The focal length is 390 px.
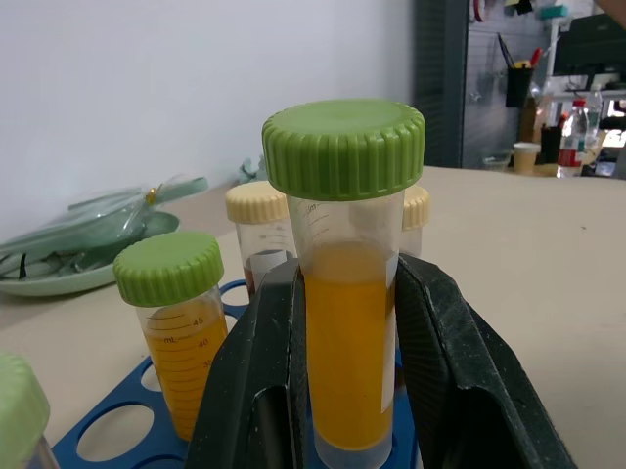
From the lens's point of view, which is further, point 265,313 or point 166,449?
point 166,449

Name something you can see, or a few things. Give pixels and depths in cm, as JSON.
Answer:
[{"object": "green cap", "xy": [170, 269], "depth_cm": 12.1}, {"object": "yellow tube", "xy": [344, 332], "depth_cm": 9.1}]

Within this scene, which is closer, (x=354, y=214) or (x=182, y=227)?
(x=354, y=214)

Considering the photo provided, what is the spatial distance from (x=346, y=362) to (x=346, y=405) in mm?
14

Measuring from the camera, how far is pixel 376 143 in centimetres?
6.8

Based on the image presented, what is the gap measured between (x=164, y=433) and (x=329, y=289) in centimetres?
10.8

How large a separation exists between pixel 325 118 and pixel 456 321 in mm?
47

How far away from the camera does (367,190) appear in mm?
71

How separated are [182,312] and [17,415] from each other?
0.057m

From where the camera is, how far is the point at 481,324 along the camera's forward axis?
0.068 m

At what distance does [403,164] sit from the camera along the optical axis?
72mm

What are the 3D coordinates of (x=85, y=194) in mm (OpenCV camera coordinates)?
(-309, -58, 517)

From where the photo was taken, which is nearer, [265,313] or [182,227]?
[265,313]

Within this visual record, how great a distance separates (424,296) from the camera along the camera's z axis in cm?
7.5

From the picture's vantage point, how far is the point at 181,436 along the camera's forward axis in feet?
0.479

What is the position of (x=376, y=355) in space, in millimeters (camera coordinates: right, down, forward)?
(15, 29, 96)

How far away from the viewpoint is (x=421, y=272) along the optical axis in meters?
0.084

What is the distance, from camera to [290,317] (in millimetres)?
73
